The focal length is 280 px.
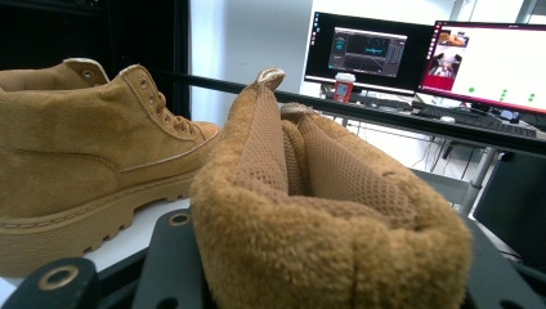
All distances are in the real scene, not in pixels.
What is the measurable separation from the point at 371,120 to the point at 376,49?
68.9 centimetres

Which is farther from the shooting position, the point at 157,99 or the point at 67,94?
the point at 157,99

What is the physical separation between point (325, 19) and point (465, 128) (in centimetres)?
91.2

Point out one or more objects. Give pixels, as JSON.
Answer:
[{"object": "boot", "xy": [335, 213]}]

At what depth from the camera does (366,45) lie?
1463mm

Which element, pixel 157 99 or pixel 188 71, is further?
pixel 188 71

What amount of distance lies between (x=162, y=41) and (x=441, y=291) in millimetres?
1472

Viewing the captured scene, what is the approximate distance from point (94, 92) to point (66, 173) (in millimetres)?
63

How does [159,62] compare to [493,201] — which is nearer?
[159,62]

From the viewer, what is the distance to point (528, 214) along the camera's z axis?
1.329 m

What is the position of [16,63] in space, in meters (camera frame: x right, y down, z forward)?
(-0.946, -0.334, 1.028)

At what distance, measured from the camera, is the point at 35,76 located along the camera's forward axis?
8.59 inches

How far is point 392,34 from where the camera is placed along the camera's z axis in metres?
1.422

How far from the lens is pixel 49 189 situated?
19.7cm

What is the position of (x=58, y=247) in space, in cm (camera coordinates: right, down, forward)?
(-16.0, 7.0, 20.8)

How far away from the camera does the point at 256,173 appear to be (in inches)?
2.71

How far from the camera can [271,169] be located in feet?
0.238

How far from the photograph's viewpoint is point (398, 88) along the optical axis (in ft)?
4.967
